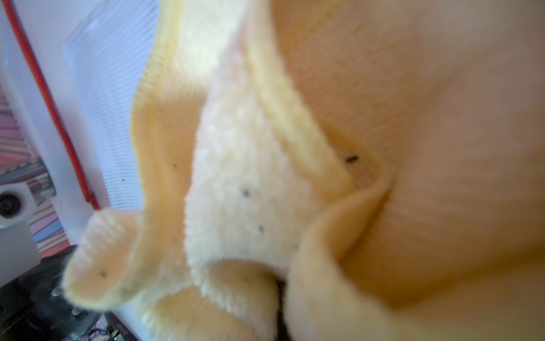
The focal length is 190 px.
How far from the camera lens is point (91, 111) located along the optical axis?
0.174 meters

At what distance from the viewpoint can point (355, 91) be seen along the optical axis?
64mm

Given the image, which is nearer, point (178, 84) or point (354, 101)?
point (354, 101)

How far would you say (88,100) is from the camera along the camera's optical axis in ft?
0.559

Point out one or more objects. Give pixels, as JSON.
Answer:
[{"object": "cloth", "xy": [265, 177]}]

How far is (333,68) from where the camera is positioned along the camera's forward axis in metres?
0.065

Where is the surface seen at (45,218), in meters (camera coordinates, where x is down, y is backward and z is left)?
(0.117, -0.493, 0.571)

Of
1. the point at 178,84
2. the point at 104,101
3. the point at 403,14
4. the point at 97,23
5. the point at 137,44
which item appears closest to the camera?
the point at 403,14

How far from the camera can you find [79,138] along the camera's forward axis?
217 mm

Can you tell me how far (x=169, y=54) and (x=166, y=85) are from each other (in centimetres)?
1.2

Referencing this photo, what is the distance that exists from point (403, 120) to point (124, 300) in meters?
0.111

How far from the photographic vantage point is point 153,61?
88mm

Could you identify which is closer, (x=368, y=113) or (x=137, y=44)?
(x=368, y=113)

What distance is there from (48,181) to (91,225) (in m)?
0.496

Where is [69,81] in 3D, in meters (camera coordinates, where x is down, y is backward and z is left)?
(-0.082, -0.187, 0.194)

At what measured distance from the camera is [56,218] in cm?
50.5

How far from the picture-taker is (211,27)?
7.2cm

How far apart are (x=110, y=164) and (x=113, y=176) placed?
1.1 centimetres
